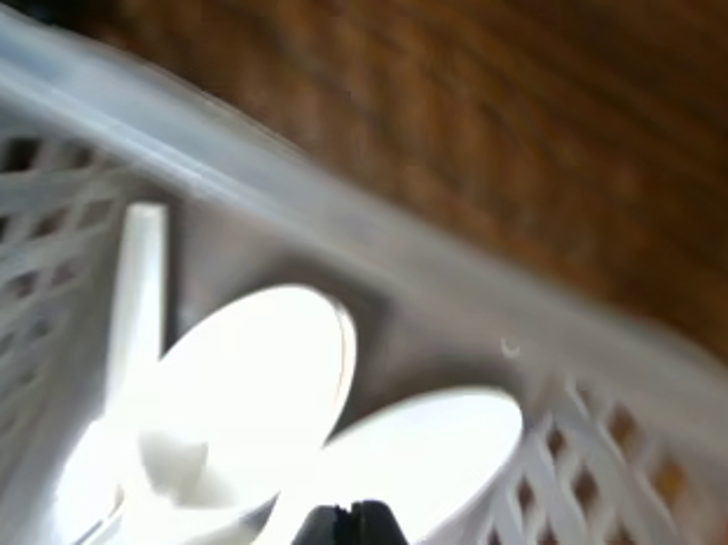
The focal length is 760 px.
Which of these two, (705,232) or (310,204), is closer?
(310,204)

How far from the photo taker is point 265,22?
162 millimetres

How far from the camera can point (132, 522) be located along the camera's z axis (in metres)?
0.176

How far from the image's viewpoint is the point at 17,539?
0.594ft

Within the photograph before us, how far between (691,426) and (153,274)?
0.385 feet

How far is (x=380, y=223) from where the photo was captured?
0.083m

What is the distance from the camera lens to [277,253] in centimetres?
16.8

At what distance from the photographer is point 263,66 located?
16.4cm

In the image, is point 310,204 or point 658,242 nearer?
point 310,204

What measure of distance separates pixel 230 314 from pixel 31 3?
0.261 feet

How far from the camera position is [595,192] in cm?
16.7

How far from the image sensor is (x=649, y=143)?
0.165 metres

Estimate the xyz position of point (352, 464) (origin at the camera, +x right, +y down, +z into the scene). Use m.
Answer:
(-0.003, 0.044, 0.175)

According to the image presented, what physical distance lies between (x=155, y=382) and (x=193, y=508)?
3.1 centimetres

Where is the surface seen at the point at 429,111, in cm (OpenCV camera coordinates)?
(1.4, -3.5, 16.5)

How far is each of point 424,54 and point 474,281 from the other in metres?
0.092

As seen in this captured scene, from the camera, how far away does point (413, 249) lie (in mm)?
83

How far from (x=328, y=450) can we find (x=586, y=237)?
75 millimetres

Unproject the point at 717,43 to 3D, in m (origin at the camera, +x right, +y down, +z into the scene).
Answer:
(0.074, -0.048, 0.161)

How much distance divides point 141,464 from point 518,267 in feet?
0.317
